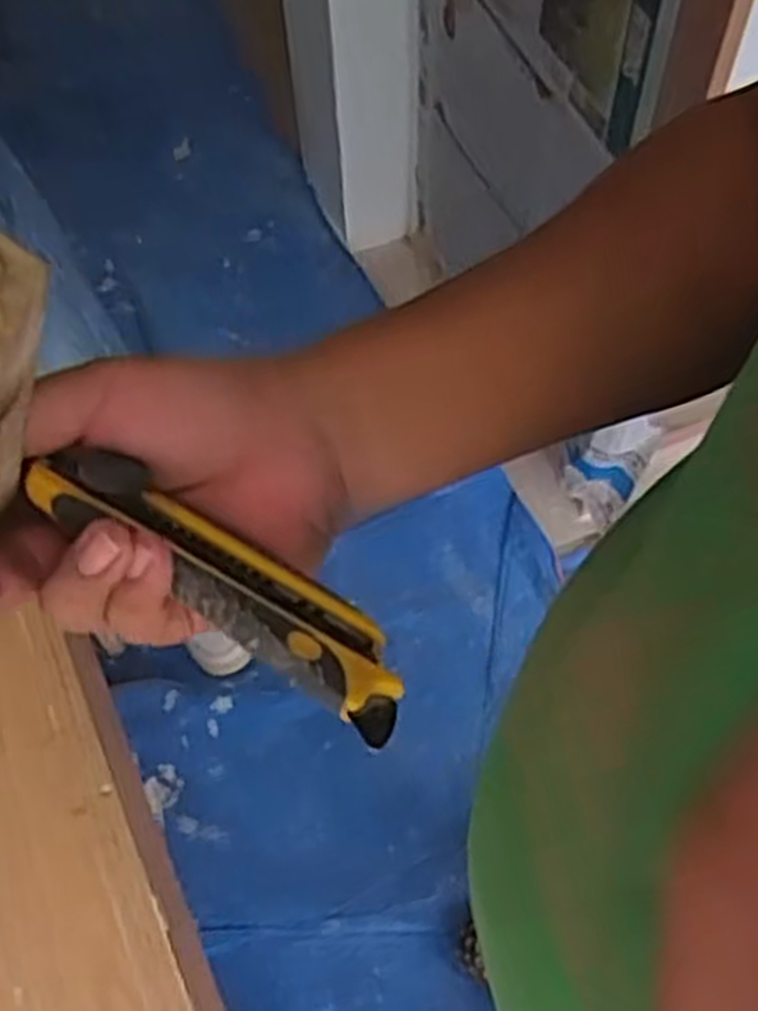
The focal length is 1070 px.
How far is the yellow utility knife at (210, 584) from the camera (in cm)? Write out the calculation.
Edge pixels: (28, 460), (396, 723)
True span across the line of sight ≈ 13.8 cm
Span in pixels = √((396 - 28)² + (723 - 460)²) = 452 px
Depth = focal length · true span / span in pixels = 1070 · 13.8 / 452 = 32.7 cm
